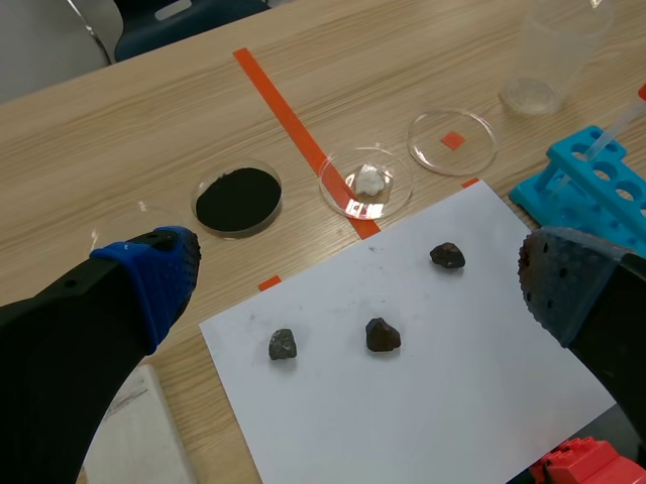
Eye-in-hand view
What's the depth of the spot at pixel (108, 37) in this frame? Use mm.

Roughly 1070 mm.

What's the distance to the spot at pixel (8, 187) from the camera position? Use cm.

Somewhere near 41.2 cm.

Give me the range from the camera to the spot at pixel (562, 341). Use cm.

Depth: 9.3 cm.

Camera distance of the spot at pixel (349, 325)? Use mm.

Roughly 321 mm.

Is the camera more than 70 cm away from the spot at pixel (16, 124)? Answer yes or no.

No

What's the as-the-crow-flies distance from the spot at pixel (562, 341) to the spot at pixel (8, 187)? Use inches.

20.1 in

